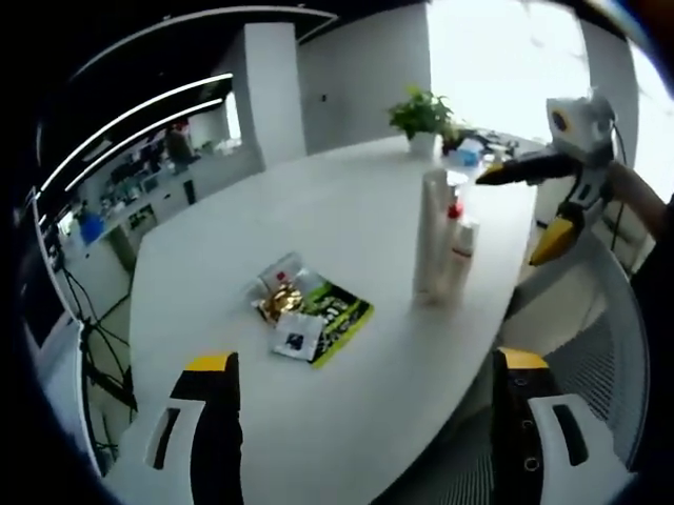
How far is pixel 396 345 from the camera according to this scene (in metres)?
0.26

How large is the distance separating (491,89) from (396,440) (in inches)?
98.62

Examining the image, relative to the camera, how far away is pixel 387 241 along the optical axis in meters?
0.43

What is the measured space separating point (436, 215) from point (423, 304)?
0.14 metres

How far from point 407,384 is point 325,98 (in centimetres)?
332.3

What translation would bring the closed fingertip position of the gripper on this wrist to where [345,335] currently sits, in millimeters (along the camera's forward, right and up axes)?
(147, -15, -46)

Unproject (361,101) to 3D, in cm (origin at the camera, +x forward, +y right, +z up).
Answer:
(230.5, 2.8, 197.9)

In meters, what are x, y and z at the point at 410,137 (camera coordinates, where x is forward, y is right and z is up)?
(0.930, 0.240, 0.577)

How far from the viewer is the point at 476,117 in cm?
167.9

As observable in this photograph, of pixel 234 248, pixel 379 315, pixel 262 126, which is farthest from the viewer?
pixel 262 126

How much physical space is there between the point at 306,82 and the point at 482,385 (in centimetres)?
327.1

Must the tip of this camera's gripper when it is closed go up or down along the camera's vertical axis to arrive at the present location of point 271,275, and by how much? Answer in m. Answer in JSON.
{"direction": "up", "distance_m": 0.025}

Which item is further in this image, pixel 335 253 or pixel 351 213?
pixel 351 213

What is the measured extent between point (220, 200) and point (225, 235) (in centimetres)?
36.5

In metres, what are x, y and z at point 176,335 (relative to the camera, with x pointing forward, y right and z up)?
(0.268, -0.311, -0.129)

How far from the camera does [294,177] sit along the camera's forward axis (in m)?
0.85

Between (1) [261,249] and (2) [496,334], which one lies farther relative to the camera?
(1) [261,249]

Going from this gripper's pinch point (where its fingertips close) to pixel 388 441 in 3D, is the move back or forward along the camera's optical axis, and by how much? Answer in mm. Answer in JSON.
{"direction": "forward", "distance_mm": 41}

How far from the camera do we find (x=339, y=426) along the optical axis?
18.2cm

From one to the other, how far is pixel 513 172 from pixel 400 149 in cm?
110.3

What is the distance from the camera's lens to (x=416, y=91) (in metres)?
0.88

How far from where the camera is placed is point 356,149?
1195mm

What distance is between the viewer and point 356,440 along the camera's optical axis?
6.65 inches

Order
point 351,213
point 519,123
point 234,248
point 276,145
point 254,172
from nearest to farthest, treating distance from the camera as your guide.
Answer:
point 234,248, point 351,213, point 254,172, point 519,123, point 276,145

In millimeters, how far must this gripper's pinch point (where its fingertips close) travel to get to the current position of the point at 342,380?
133

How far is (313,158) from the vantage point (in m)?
1.10
